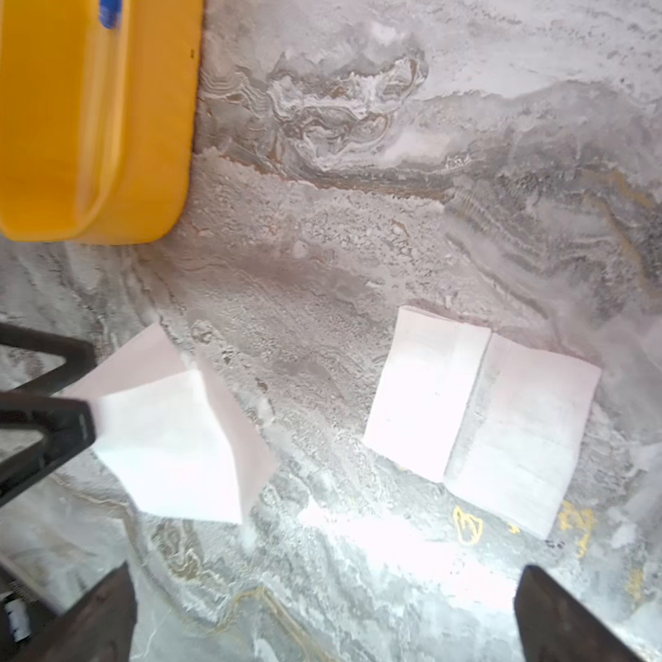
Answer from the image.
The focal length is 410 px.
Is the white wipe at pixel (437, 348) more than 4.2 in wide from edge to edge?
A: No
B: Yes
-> A: No
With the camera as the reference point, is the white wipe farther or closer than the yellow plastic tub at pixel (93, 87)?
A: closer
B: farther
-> A: closer
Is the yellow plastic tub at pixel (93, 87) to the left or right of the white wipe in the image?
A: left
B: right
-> A: left
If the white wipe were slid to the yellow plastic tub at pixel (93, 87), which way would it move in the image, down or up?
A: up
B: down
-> A: up
